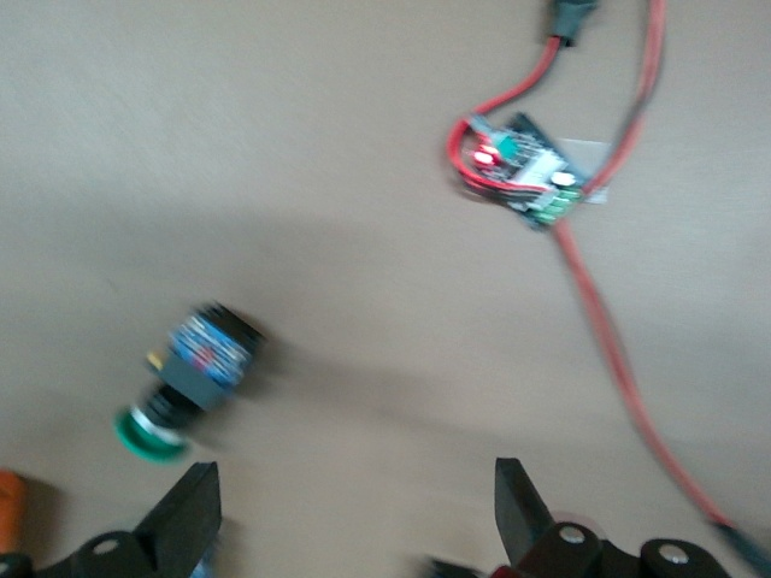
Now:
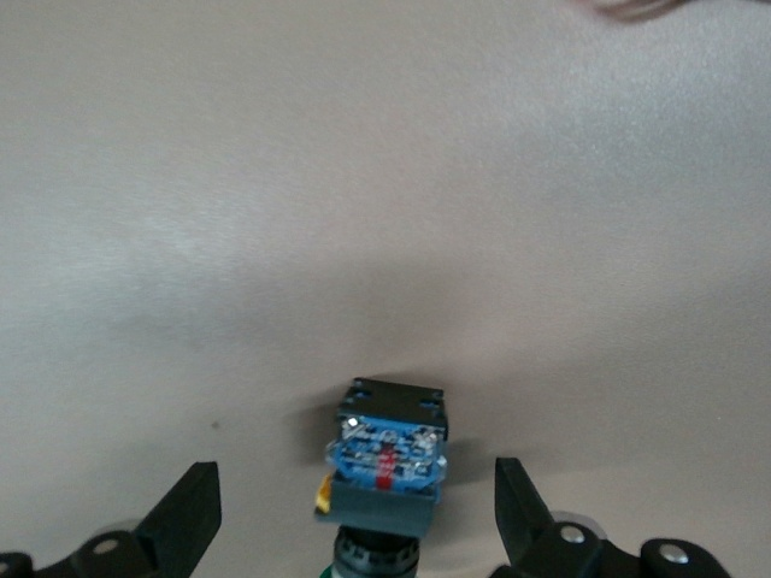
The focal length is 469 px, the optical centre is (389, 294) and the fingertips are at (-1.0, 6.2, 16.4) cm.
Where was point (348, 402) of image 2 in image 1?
[202, 310]
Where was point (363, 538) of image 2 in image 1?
[170, 394]
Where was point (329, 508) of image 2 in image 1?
[161, 368]
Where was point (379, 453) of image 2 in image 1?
[203, 346]
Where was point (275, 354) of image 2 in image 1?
[176, 261]
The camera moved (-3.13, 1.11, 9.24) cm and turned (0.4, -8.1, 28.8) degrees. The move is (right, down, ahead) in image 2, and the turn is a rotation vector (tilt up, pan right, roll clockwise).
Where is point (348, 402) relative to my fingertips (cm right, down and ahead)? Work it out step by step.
In image 1: (202, 310)
Lens distortion: small
Without the rotation = (202, 310) rotated by (-0.4, 8.1, -28.8) degrees = (302, 381)
Disparity in x = 302 - 348 = -46 px
Pixels from centre = 302 - 389 = -87 px
Depth = (focal length * move right - pixels from centre * move ahead) / disparity = (469 * (-3.13) - (-87) * 9.24) / (-46) = (-1467.97 - (-803.88)) / (-46) = -664.09 / (-46) = 14.4 cm
Right of the camera = (x - centre x) * depth / focal length = (348 - 389) * 14.4 / 469 = -1.3 cm
Down from the camera = (y - centre y) * depth / focal length = (402 - 294) * 14.4 / 469 = 3.3 cm
Offset = (right, down, depth) - fingertips = (-1.3, 3.3, 14.4) - (-1.0, 6.2, 16.4) = (-0.3, -2.9, -2.0) cm
Between the fingers? no
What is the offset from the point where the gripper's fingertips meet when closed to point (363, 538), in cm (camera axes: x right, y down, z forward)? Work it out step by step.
In image 1: (170, 394)
Lens distortion: small
Without the rotation = (170, 394) rotated by (-0.4, 8.1, -28.8) degrees = (315, 466)
Disparity in y = 466 - 538 = -72 px
Pixels from centre = 466 - 294 = 172 px
Depth = (focal length * move down - pixels from centre * move ahead) / disparity = (469 * 1.11 - 172 * 9.24) / (-72) = (520.59 - 1589.28) / (-72) = -1068.69 / (-72) = 14.8 cm
Right of the camera = (x - centre x) * depth / focal length = (363 - 389) * 14.8 / 469 = -0.8 cm
Down from the camera = (y - centre y) * depth / focal length = (538 - 294) * 14.8 / 469 = 7.7 cm
Offset = (right, down, depth) - fingertips = (-0.8, 7.7, 14.8) - (-1.0, 6.2, 16.4) = (0.2, 1.5, -1.6) cm
Between the fingers? maybe
